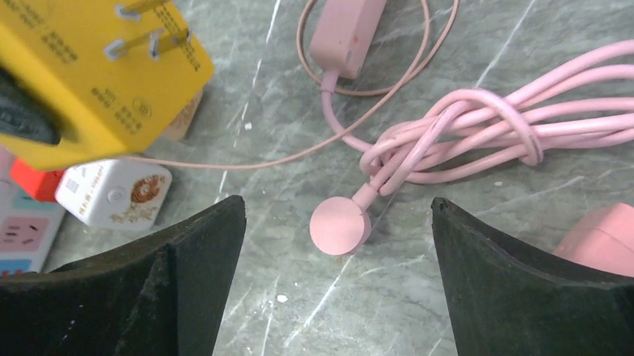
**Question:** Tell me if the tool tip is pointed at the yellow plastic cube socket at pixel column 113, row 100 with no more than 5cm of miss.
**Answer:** Nope

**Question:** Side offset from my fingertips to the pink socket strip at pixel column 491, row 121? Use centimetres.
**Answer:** right by 8.4

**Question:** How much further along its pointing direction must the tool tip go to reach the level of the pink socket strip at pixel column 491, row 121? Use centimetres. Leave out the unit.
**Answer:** 6.1

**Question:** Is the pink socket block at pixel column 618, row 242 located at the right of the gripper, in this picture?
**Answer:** Yep

